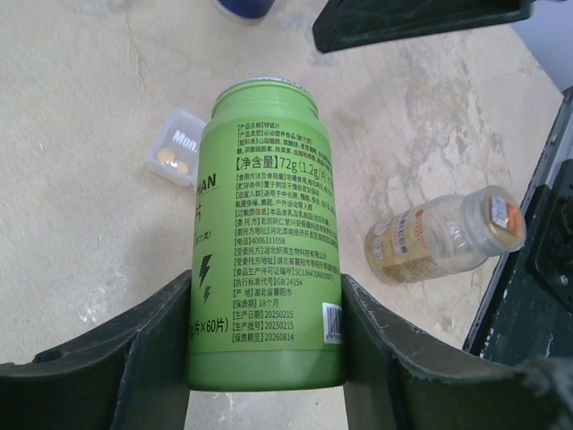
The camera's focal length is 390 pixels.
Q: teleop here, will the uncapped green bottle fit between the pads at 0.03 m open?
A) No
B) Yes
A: A)
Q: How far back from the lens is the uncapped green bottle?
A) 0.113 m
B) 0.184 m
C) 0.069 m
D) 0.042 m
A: A)
